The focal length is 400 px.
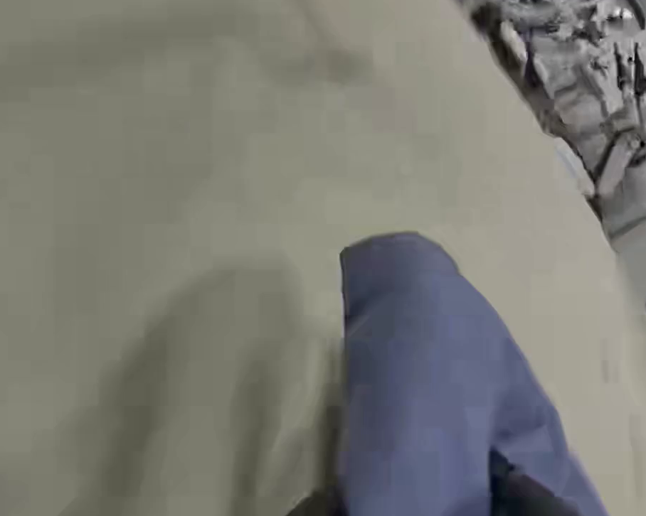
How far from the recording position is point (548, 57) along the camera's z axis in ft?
12.78

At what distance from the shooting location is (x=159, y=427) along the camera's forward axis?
0.363ft

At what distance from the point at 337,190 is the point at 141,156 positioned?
103mm

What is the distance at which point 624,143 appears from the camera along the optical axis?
6.614 feet

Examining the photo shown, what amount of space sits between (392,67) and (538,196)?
0.32 metres

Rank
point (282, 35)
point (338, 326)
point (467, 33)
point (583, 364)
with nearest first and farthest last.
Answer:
point (338, 326), point (282, 35), point (583, 364), point (467, 33)

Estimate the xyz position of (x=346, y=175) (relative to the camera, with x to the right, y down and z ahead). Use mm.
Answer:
(12, -46, 223)

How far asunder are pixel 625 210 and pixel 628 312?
3.13 meters

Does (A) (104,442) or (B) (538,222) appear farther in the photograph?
(B) (538,222)

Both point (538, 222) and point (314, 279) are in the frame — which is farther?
point (538, 222)

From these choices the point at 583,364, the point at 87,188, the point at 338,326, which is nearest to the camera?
the point at 87,188

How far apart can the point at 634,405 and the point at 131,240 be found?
0.65 meters

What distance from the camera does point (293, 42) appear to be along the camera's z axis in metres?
0.24

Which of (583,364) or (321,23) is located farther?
(583,364)

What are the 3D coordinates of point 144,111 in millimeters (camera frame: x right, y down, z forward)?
(-74, -57, 150)

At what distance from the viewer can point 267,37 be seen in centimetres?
22.6

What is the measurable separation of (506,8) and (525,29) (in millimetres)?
315

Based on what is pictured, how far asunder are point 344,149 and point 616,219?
3877mm

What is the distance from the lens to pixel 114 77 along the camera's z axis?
0.478 feet

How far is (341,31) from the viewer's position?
30.1cm

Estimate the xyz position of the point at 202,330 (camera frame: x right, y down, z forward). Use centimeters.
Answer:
(-4.1, 2.3, 13.3)

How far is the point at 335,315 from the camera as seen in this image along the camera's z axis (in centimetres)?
16.4

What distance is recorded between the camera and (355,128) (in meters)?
0.25
